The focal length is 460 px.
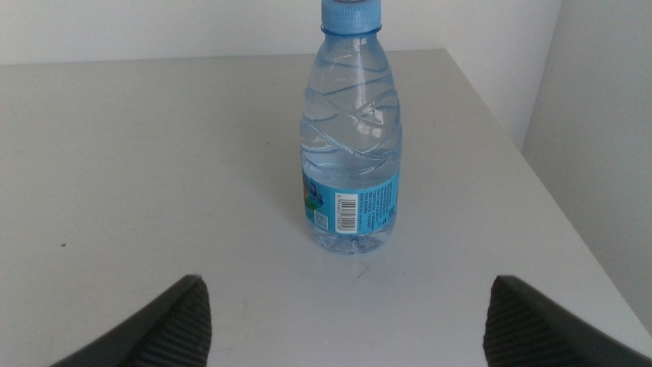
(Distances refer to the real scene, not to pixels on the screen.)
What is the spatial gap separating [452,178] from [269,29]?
33.7cm

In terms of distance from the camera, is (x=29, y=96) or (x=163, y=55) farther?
(x=163, y=55)

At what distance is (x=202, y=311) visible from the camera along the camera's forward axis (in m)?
0.111

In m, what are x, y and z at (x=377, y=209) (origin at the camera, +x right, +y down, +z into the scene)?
(0.033, 0.017, 0.294)

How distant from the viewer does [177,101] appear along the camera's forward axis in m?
0.511

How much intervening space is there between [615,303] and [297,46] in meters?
0.473

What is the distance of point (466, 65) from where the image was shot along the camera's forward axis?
2.171ft

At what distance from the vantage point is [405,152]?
1.418ft

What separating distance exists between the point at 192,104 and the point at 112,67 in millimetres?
156

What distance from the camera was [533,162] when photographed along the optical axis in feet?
2.382

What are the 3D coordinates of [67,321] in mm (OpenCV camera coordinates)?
(-156, 84, 280)

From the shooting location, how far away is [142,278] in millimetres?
306

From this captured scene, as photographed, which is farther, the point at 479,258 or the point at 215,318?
the point at 479,258

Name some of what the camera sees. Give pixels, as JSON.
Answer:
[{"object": "water bottle", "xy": [349, 143]}]

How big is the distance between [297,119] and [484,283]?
0.257 metres

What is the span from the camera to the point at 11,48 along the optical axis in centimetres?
58.5

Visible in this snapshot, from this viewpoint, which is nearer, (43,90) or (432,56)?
(43,90)

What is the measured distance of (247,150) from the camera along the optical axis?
0.432 meters
